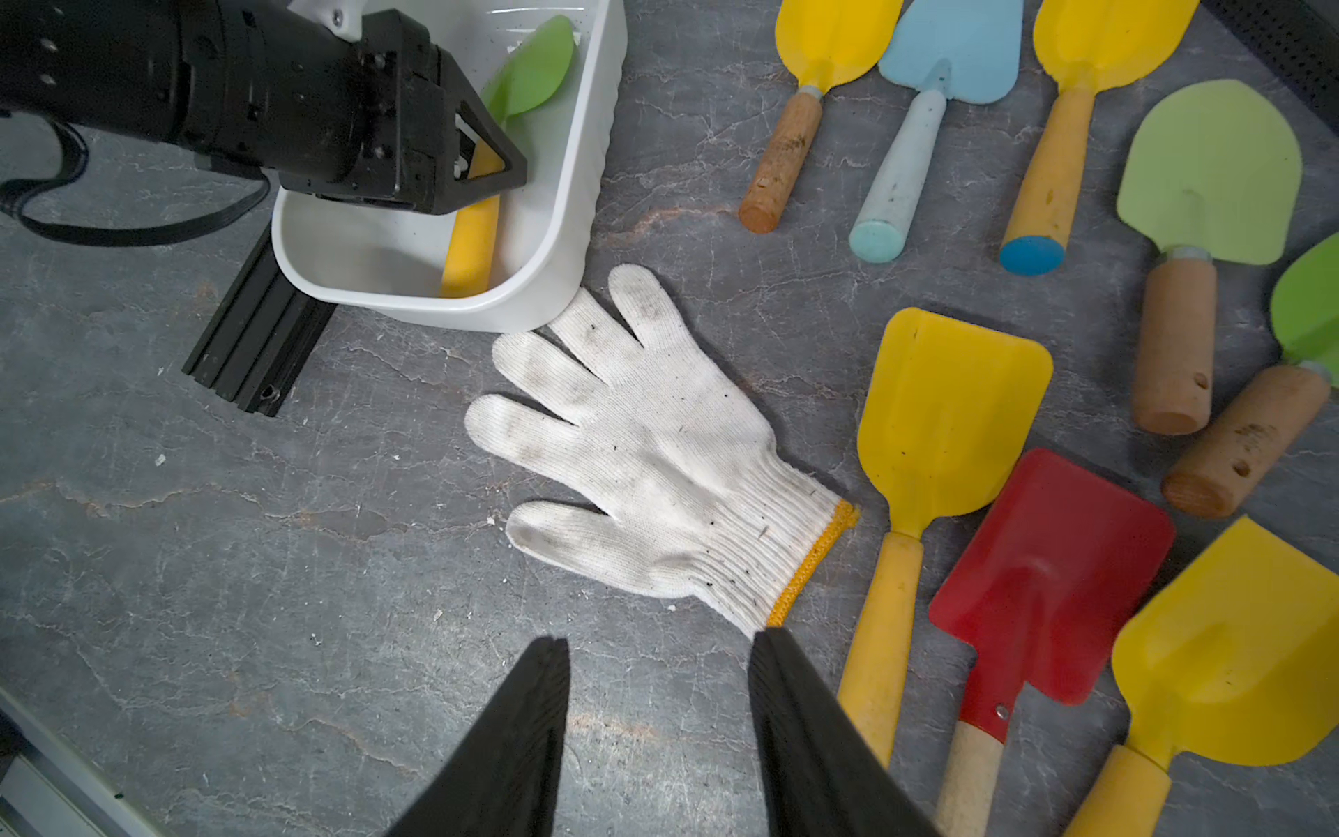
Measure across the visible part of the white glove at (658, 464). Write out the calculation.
True size ≈ 13.3 cm
Endpoints: (546, 562), (743, 392)
Size in the image = √((743 − 546)² + (562 − 392)²) = 260 px
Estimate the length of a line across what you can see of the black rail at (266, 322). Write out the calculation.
True size ≈ 6.5 cm
Endpoints: (225, 298), (311, 350)
Size in the image = √((311 − 225)² + (350 − 298)²) = 100 px
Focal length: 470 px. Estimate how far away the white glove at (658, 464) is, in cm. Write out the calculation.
Depth = focal length × true size ÷ size in the image = 470 × 13.3 ÷ 260 = 24.0 cm
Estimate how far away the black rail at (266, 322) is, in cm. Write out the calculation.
Depth = focal length × true size ÷ size in the image = 470 × 6.5 ÷ 100 = 30.6 cm
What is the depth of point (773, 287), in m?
0.270
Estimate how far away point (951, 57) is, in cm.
27.3
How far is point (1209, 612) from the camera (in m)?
0.196
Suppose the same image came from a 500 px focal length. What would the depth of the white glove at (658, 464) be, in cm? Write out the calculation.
Depth = focal length × true size ÷ size in the image = 500 × 13.3 ÷ 260 = 25.6 cm
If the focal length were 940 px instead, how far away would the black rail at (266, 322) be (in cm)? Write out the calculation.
Depth = focal length × true size ÷ size in the image = 940 × 6.5 ÷ 100 = 61.1 cm
